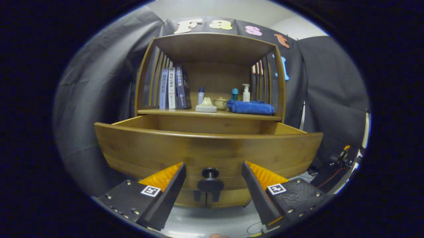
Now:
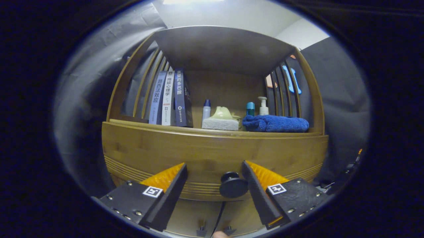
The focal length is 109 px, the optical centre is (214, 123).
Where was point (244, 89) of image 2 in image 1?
[233, 77]
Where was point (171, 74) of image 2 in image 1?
[172, 70]
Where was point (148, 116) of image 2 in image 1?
[158, 103]
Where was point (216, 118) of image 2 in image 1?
[203, 105]
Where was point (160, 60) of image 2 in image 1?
[162, 58]
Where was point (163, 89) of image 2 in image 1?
[167, 82]
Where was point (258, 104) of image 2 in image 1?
[241, 89]
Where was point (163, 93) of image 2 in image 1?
[168, 85]
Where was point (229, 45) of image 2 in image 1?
[217, 45]
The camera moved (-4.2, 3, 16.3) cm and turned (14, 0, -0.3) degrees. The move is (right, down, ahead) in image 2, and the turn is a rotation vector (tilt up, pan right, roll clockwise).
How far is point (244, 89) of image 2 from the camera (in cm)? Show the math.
Same point in image 1: (233, 77)
Lens distortion: too large to triangulate
Depth ~ 55.8 cm
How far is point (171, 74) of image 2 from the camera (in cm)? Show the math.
Same point in image 1: (172, 70)
Lens distortion: too large to triangulate
Depth ~ 36.4 cm
